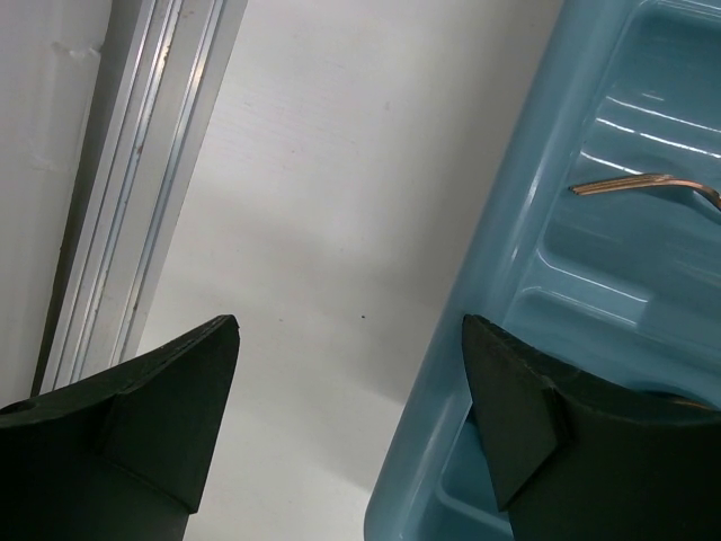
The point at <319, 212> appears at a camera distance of 10 in.
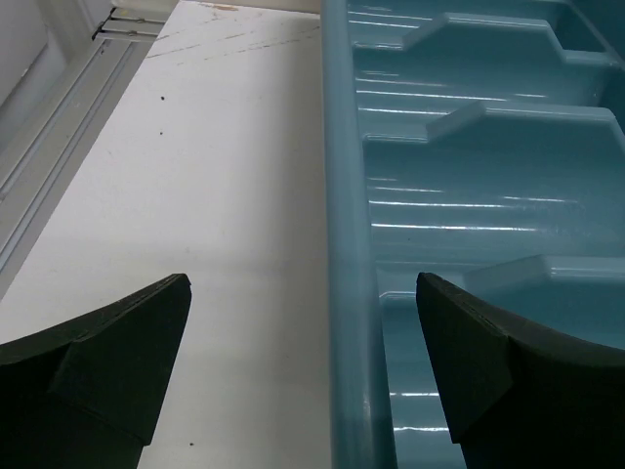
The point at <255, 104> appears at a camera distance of 14 in.
